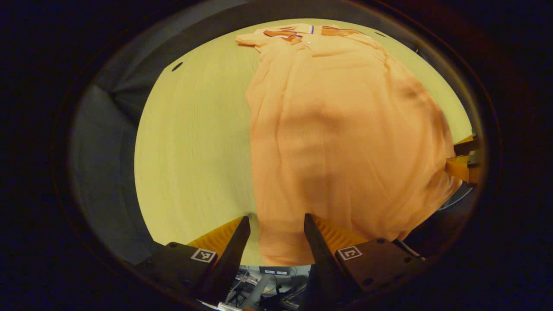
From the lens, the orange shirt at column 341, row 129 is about 15.7 centimeters away.
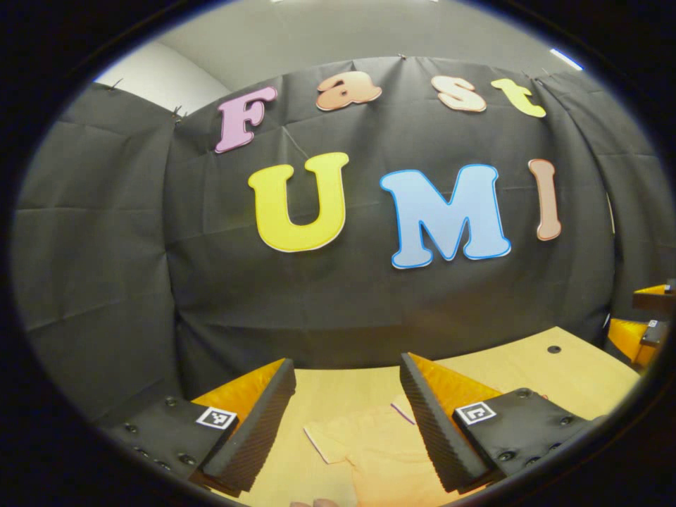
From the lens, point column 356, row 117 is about 63.2 centimeters away.
